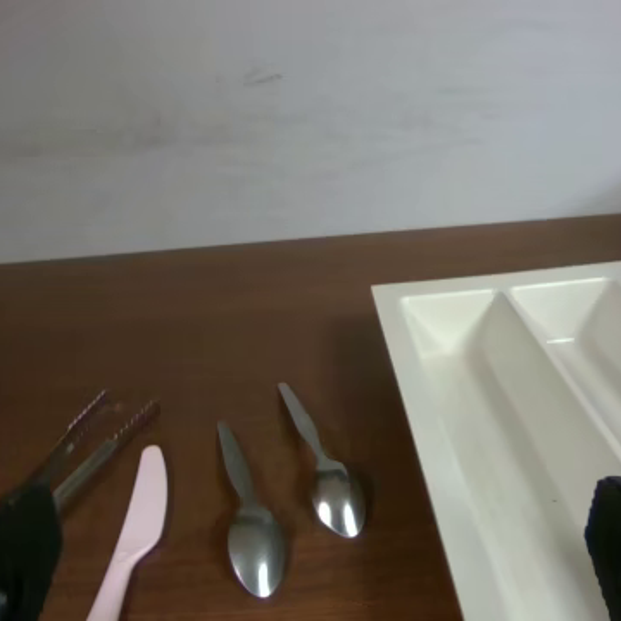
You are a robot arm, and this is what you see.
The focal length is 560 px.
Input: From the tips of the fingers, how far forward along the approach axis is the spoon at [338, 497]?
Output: ~15.2 cm
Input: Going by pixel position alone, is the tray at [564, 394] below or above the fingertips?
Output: above
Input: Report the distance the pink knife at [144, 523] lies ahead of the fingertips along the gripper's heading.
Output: ~15.0 cm
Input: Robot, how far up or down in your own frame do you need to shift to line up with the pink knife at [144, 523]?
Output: 16.4 cm down
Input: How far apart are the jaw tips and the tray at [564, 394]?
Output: ~24.6 cm
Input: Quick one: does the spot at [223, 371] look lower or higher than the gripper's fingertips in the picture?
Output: higher
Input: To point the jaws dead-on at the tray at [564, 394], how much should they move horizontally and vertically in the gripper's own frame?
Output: 12.9 cm right, 10.2 cm down
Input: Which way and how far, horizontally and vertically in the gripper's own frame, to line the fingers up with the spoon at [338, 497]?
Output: 0.6 cm right, 14.6 cm down
